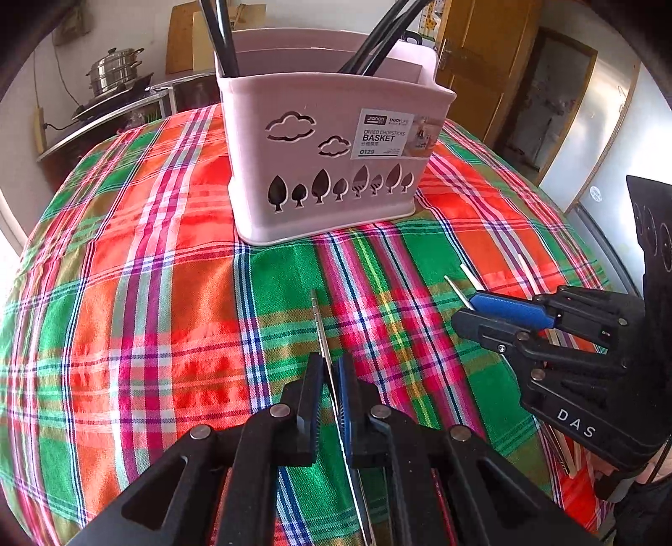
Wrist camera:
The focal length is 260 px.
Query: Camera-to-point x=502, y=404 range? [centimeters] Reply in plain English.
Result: Point x=502, y=404 sits 12.2 cm from the camera.
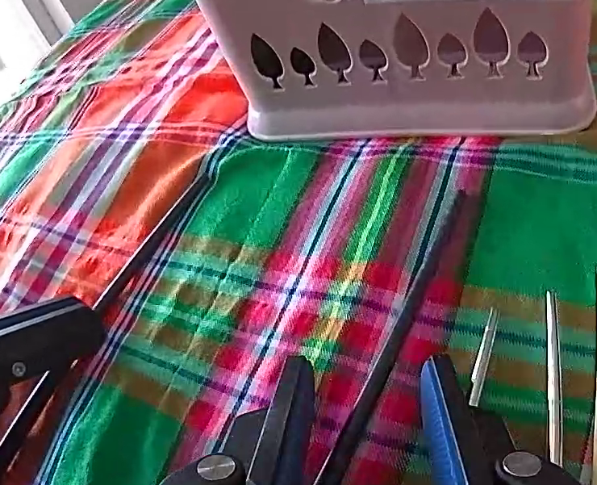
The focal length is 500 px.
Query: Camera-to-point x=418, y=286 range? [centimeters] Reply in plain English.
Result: Point x=418, y=286 sits 14.1 cm from the camera.
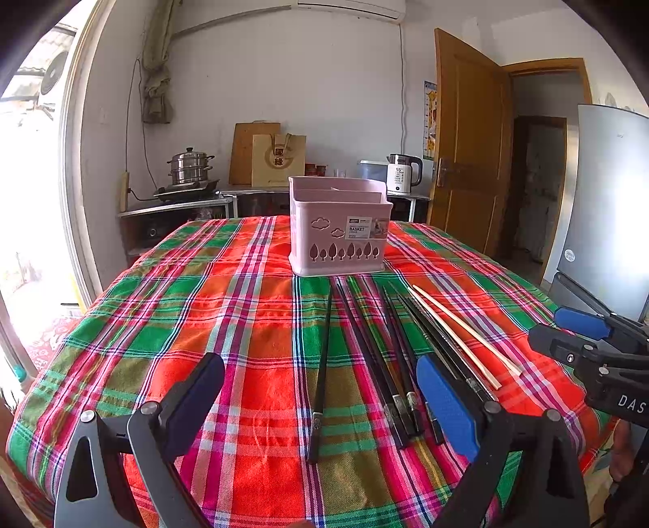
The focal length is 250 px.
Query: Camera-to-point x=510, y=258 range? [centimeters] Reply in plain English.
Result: Point x=510, y=258 sits 273.5 cm from the camera.
